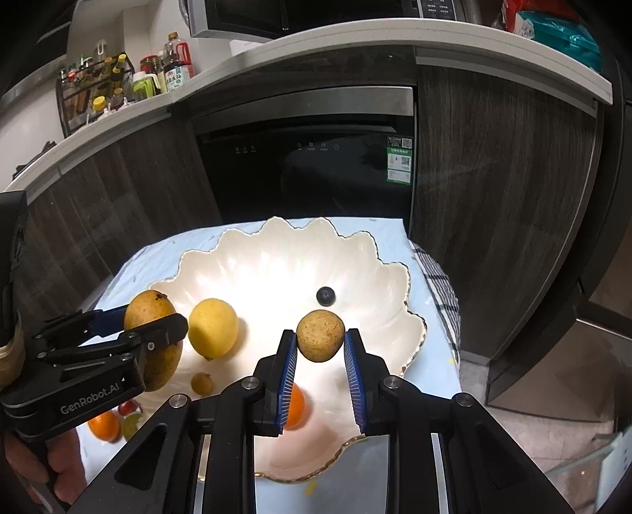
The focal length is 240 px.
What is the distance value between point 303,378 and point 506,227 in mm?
403

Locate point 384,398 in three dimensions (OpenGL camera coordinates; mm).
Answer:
(22, -42, -72)

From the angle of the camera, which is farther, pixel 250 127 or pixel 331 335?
pixel 250 127

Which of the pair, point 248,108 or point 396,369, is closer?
point 396,369

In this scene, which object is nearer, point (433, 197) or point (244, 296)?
point (244, 296)

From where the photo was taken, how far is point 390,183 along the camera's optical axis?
0.40m

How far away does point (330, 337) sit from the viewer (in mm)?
112

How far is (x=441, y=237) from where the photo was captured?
1.375ft

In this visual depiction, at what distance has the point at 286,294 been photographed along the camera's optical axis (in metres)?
0.28

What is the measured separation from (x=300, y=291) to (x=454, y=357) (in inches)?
7.27

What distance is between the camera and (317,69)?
0.31 m

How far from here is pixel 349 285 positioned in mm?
255

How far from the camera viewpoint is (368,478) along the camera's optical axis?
13.3 centimetres

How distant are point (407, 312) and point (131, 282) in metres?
0.45

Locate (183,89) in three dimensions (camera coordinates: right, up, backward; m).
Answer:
(-0.350, 0.470, -0.414)

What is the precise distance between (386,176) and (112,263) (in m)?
0.70

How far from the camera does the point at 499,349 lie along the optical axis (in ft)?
1.65

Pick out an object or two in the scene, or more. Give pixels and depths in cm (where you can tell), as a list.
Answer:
- checked cloth [442,289]: 26.8 cm
- small red fruit [128,407]
- small round brown fruit [321,336]: 11.2 cm
- mango [154,305]: 14.2 cm
- blueberry [326,297]: 25.9 cm
- lemon [213,328]: 20.4 cm
